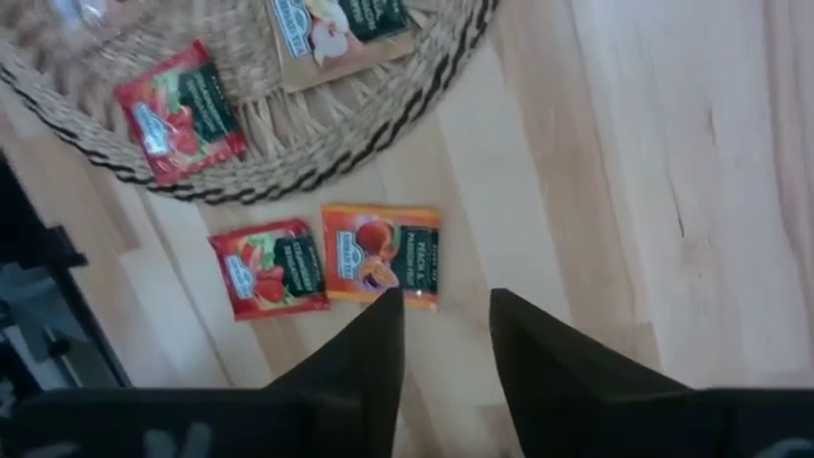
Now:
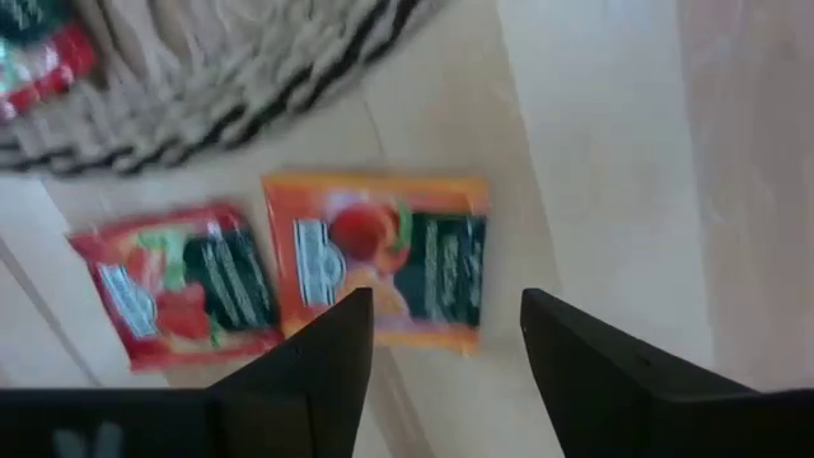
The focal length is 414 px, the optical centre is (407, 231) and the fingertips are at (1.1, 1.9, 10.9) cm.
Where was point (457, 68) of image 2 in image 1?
[422, 154]
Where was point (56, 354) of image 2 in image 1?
[185, 309]
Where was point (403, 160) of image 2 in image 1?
[395, 200]
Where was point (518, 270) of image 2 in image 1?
[457, 260]
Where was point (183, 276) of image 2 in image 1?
[273, 261]
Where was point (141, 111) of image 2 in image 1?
[262, 171]
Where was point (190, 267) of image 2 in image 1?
[277, 256]
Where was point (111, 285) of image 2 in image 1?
[230, 265]
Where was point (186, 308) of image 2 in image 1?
[271, 281]
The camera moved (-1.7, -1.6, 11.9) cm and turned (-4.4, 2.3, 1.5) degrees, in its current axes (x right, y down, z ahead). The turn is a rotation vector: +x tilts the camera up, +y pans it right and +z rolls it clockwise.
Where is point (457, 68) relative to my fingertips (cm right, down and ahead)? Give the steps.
Match in image 1: (422, 154)
Lens distortion: small
With the camera's turn undone = (422, 154) rotated by (4.4, -2.3, -1.5) degrees = (403, 120)
Parallax in x = 403 - 457 = -54 px
Pixels from centre = 403 - 407 = -4 px
Depth = (focal length * move right - pixels from centre * move ahead) / parallax = (414 * (-1.7) - (-4) * 11.9) / (-54) = (-703.8 - (-47.6)) / (-54) = -656.2 / (-54) = 12.2 cm
Right of the camera = (x - centre x) * depth / focal length = (457 - 407) * 12.2 / 414 = 1.5 cm
Down from the camera = (y - centre y) * depth / focal length = (68 - 231) * 12.2 / 414 = -4.8 cm
From the fingertips = (right, down, depth) - fingertips = (1.5, -4.8, 12.2) - (1.1, 1.9, 10.9) = (0.4, -6.7, 1.3) cm
Between the fingers? no
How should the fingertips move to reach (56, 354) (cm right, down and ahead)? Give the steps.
Match in image 1: (185, 309)
Lens distortion: small
With the camera's turn undone = (185, 309) rotated by (4.4, -2.3, -1.5) degrees = (168, 284)
Parallax in x = 168 - 56 = 112 px
Pixels from centre = 168 - 407 = -239 px
Depth = (focal length * move right - pixels from centre * move ahead) / parallax = (414 * (-1.7) - (-239) * 11.9) / 112 = (-703.8 - (-2844.1)) / 112 = 2140.3 / 112 = 19.1 cm
Right of the camera ≈ -16.4 cm
Down from the camera ≈ 5.8 cm
From the fingertips = (right, down, depth) - fingertips = (-16.4, 5.8, 19.1) - (1.1, 1.9, 10.9) = (-17.5, 3.9, 8.2) cm
Between the fingers? no
